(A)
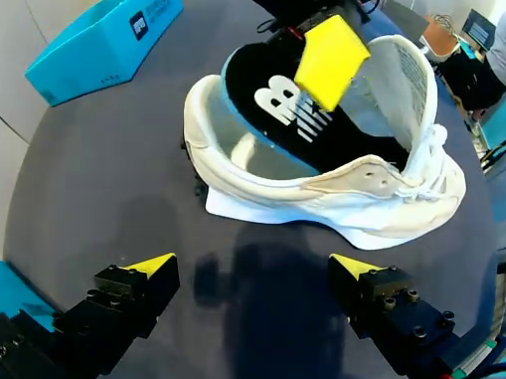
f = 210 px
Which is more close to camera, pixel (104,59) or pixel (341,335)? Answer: Pixel (341,335).
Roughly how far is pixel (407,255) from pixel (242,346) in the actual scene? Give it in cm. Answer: That's roughly 19 cm.
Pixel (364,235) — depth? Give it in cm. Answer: It's 17 cm away.
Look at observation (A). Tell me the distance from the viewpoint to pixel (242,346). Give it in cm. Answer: Estimated at 16 cm.
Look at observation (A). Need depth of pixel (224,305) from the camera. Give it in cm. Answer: Approximately 17 cm.
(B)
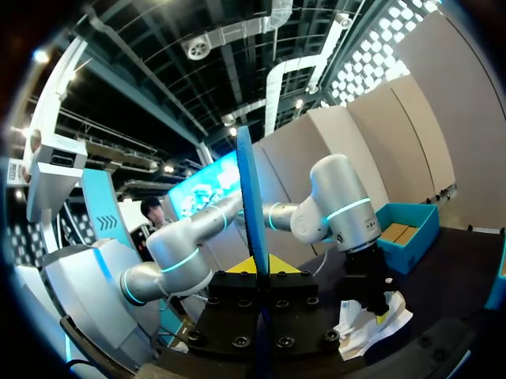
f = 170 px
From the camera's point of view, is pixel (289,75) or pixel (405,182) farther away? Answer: Pixel (289,75) sits farther back.
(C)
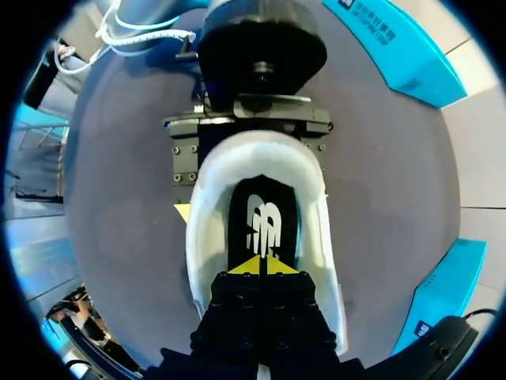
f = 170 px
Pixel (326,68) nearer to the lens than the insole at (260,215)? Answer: Nope.
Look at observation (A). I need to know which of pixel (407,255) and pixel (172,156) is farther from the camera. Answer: It's pixel (172,156).
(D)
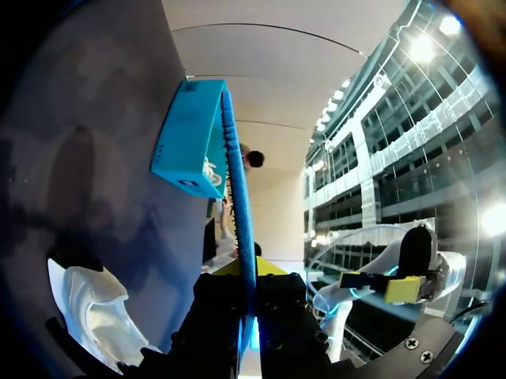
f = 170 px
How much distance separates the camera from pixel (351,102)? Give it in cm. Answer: About 549 cm.
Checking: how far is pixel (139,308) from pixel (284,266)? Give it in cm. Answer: Close to 220 cm.
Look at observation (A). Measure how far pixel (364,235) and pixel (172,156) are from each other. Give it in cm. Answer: I'd say 22 cm.
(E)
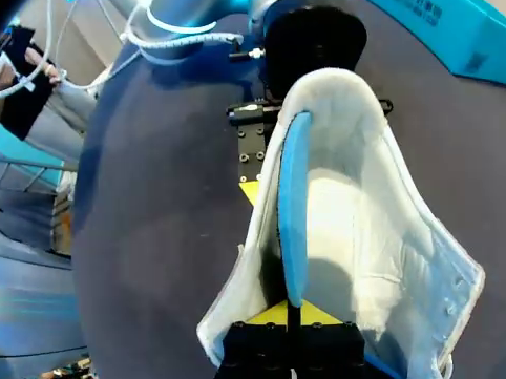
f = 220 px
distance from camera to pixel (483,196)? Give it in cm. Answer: 14 cm.
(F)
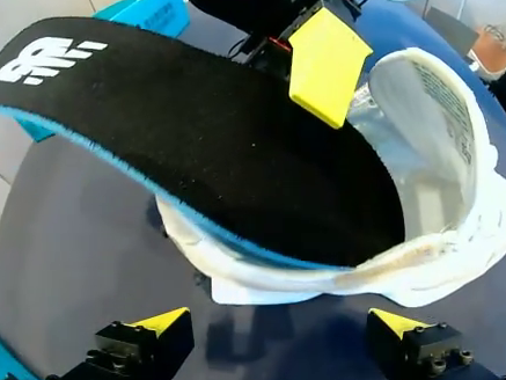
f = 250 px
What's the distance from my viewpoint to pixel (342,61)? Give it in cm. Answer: 7 cm or so.
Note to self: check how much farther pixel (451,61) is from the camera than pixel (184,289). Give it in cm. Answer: 14 cm more distance.
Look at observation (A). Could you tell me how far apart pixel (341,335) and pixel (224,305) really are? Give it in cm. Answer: I get 12 cm.
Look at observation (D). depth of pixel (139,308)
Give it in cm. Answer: Maybe 27 cm.
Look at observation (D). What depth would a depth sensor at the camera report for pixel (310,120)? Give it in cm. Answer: Roughly 212 cm.
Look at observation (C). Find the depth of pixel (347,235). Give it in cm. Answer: Around 18 cm.
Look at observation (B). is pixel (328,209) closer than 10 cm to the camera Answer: Nope.
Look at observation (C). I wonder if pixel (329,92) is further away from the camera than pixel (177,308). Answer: Yep.
